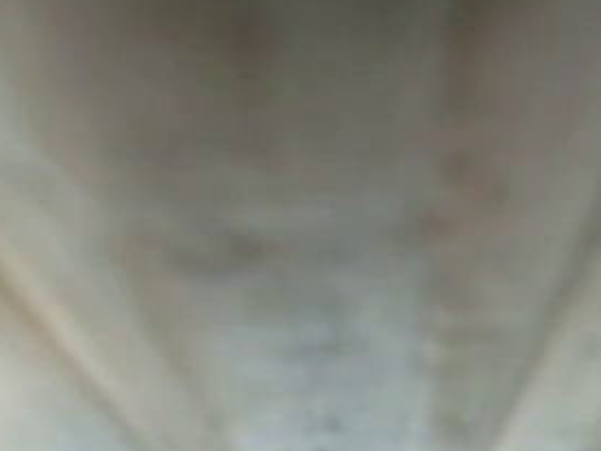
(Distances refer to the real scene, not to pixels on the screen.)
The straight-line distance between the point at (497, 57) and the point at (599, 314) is 0.8 inches.
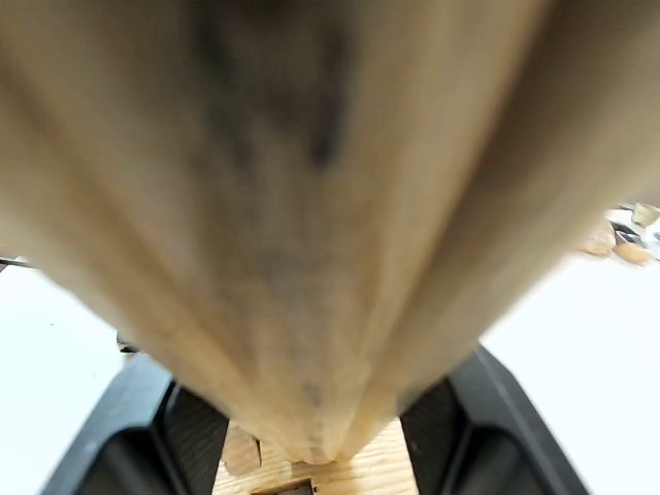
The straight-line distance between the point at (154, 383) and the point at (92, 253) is 1.2 inches.
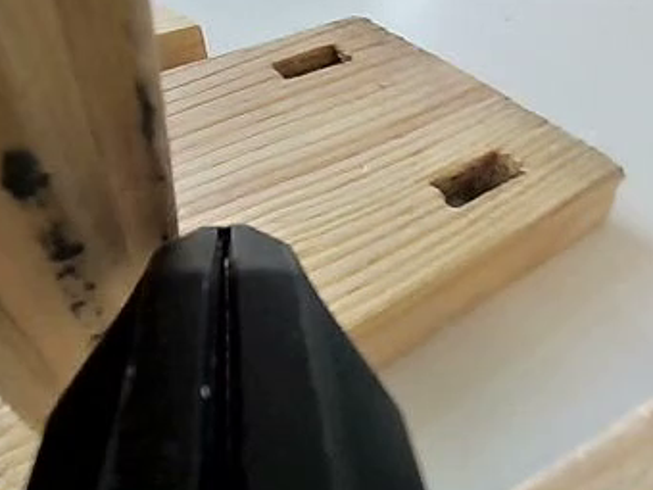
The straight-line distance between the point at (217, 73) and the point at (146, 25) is 6.1 inches.
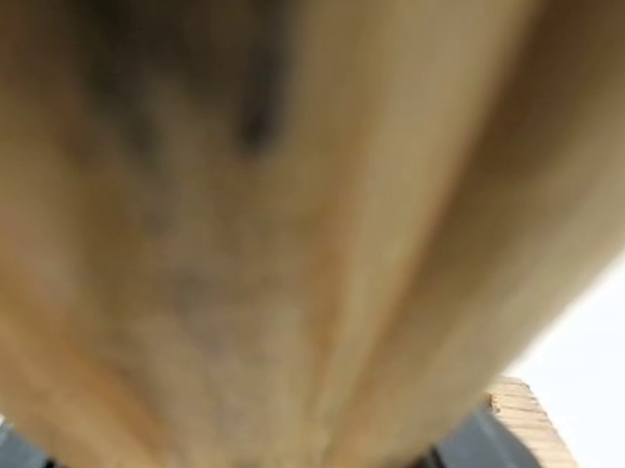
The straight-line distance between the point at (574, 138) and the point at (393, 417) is 1.5 inches.
